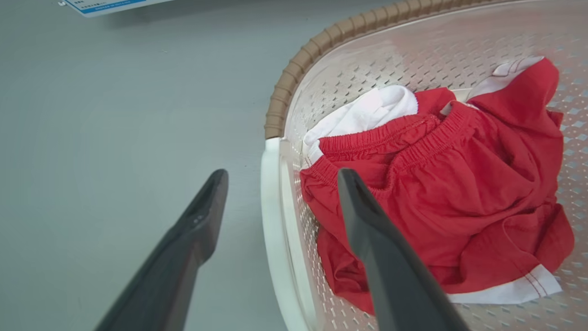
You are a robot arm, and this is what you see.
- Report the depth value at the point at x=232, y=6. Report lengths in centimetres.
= 31.1
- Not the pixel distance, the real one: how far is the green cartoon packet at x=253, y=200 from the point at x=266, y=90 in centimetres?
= Can't see any green cartoon packet.
